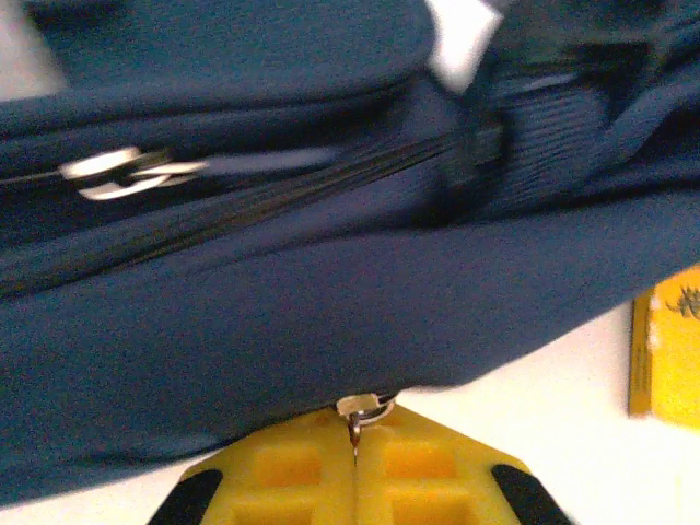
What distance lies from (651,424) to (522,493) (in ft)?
0.567

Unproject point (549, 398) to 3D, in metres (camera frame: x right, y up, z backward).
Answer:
(0.083, -0.057, -0.179)

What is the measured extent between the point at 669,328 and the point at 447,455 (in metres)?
0.174

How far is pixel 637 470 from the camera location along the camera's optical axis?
17.8 cm

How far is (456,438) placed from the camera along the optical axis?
0.072m

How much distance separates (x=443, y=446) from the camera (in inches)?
2.77

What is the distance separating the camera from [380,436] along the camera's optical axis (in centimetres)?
7.4

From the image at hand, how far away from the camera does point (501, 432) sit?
0.560 feet

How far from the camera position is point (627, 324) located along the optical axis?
19.8cm

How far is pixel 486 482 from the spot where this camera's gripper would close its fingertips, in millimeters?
38

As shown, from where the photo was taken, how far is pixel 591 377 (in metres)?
0.186

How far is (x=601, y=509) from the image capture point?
0.170 metres

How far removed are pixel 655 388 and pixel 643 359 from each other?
1.3 centimetres

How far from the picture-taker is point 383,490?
0.058 meters

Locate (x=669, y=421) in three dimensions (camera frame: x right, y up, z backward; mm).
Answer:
(132, -66, -176)

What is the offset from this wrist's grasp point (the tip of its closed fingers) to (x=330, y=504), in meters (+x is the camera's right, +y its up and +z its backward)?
(-0.004, 0.003, 0.038)

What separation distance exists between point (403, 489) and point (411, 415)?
0.024m

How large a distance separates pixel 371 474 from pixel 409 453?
0.038 ft

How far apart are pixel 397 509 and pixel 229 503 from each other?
0.022m

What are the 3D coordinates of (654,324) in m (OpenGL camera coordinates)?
(0.135, -0.028, -0.189)
